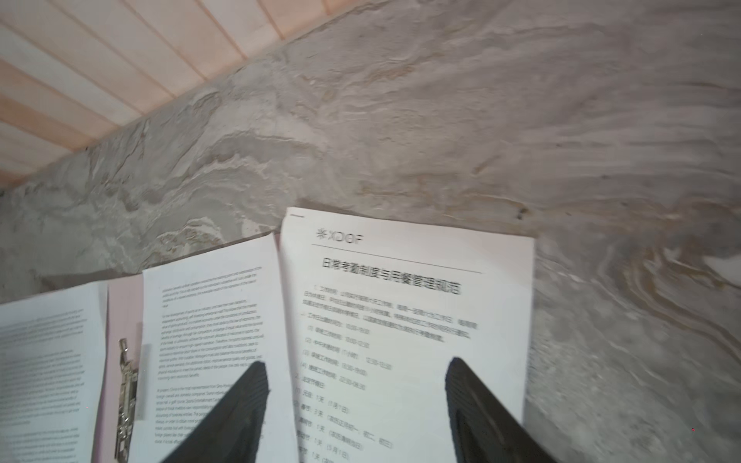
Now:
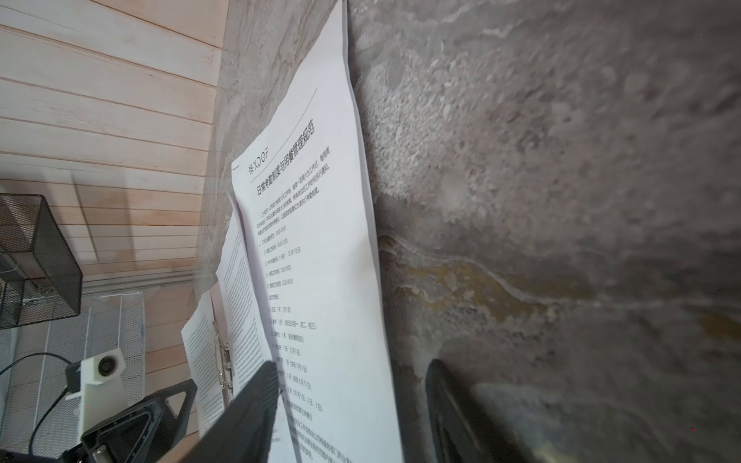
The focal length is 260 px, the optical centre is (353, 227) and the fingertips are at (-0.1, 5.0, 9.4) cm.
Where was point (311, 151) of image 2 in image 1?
[445, 304]
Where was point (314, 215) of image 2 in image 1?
[427, 354]
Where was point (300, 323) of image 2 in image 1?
[364, 432]
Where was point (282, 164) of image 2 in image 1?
[385, 273]
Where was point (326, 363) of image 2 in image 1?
out of view
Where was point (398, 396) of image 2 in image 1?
out of view
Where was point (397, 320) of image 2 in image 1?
out of view
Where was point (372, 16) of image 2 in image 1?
[553, 278]
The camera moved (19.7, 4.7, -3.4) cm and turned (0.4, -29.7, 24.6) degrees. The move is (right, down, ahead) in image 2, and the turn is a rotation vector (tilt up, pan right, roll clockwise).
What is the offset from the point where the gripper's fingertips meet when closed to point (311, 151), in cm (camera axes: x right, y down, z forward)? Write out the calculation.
Match in image 1: (445, 304)
Lens distortion: small
Corrected for the turn = (445, 304) rotated by (-0.4, 29.7, -24.6) degrees = (694, 238)
Disparity in x = 694 − 311 = 383 px
Pixels from centre = 694 − 353 = 341 px
Depth = (focal length × move right − pixels from centre × move ahead) ÷ disparity = (260 × 19.7 − 341 × (-3.4)) ÷ 383 = (5122 − (-1159.4)) ÷ 383 = 6281.4 ÷ 383 = 16.4 cm
Right of the camera ≈ -2.6 cm
Down from the camera ≈ -4.5 cm
Offset = (right, down, depth) − fingertips = (-2.6, -4.5, 16.4) − (-0.1, 5.0, 9.4) = (-2.5, -9.5, 7.0) cm
Between the fingers? no
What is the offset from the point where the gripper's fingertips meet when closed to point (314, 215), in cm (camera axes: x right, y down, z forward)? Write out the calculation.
Match in image 1: (427, 354)
Lens distortion: small
Corrected for the turn = (427, 354) rotated by (-0.4, 29.7, -24.6) degrees = (697, 315)
Disparity in x = 697 − 314 = 383 px
Pixels from centre = 697 − 353 = 344 px
Depth = (focal length × move right − pixels from centre × move ahead) ÷ disparity = (260 × 19.7 − 344 × (-3.4)) ÷ 383 = (5122 − (-1169.6)) ÷ 383 = 6291.6 ÷ 383 = 16.4 cm
Right of the camera = (x − centre x) × depth ÷ focal length = (314 − 353) × 16.4 ÷ 260 = -2.5 cm
Down from the camera = (y − centre y) × depth ÷ focal length = (215 − 227) × 16.4 ÷ 260 = -0.8 cm
Offset = (right, down, depth) − fingertips = (-2.5, -0.8, 16.4) − (-0.1, 5.0, 9.4) = (-2.4, -5.8, 7.0) cm
Between the fingers? no
